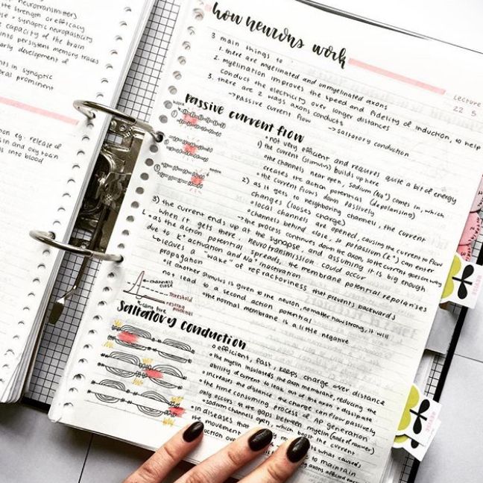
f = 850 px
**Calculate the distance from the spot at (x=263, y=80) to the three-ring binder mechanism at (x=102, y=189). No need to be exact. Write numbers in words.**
twelve centimetres

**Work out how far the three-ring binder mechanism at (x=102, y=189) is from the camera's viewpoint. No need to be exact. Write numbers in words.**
fifty-three centimetres

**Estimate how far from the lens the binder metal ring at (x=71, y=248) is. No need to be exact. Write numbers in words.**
fifty-one centimetres

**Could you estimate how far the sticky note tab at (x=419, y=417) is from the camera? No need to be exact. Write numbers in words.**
fifty-two centimetres

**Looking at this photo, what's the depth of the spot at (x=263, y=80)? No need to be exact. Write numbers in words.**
fifty-two centimetres

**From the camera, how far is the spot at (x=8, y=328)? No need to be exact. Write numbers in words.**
fifty-three centimetres

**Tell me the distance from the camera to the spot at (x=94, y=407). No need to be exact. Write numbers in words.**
fifty-three centimetres

